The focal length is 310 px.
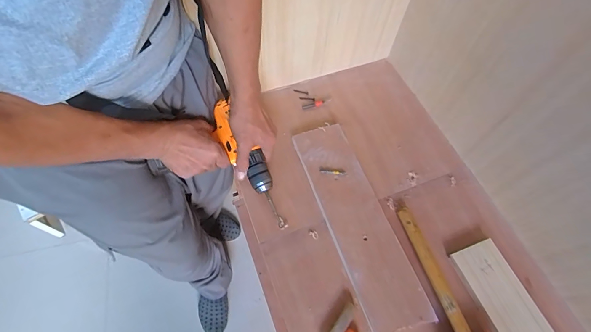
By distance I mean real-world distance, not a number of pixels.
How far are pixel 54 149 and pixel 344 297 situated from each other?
45.3 centimetres

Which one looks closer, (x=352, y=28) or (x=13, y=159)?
(x=13, y=159)

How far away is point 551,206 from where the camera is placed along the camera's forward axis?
51.0 cm

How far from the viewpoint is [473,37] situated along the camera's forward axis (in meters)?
0.54

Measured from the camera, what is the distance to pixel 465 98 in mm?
599

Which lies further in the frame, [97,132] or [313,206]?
[313,206]

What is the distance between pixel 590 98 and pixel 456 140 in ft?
0.82

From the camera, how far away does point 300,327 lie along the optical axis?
0.49 m

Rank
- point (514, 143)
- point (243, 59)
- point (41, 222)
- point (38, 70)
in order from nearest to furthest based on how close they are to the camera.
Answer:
point (38, 70) < point (243, 59) < point (514, 143) < point (41, 222)

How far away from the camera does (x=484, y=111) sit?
57.1 centimetres

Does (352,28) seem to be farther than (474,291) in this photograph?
Yes

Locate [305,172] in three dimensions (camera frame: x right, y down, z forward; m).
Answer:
(0.018, 0.014, 0.614)

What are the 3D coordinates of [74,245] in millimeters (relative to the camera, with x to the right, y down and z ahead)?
(-993, 357, 1380)

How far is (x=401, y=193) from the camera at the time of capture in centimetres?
60.2

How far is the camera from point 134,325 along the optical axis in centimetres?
105.8

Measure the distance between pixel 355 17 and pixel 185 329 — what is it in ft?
3.54

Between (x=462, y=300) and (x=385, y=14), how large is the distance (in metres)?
0.56

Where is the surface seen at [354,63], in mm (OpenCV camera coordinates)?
(137, -240, 737)

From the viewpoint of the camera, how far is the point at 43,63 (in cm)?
28.0

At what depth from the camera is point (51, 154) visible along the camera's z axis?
0.34 metres

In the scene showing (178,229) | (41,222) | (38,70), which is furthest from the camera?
(41,222)

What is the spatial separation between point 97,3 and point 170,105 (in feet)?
0.77

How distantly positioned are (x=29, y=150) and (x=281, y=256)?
376 mm
